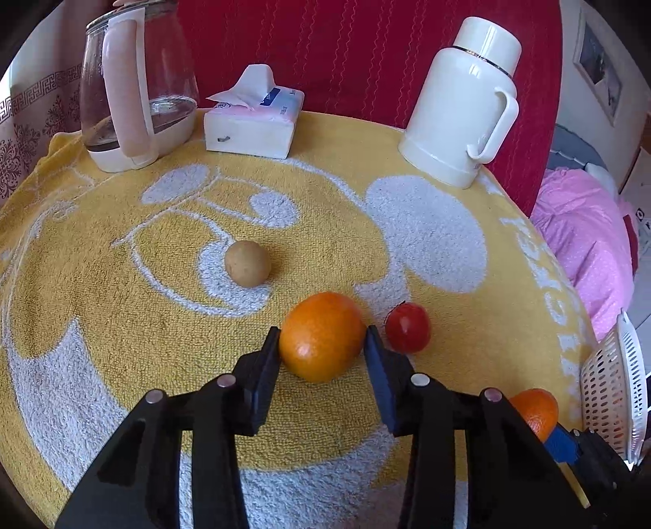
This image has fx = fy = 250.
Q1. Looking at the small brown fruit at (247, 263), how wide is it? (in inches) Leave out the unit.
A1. 1.0

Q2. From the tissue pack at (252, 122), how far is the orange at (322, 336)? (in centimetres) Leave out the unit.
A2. 20.9

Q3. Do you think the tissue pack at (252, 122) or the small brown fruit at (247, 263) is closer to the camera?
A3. small brown fruit

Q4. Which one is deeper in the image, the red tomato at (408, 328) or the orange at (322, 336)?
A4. red tomato

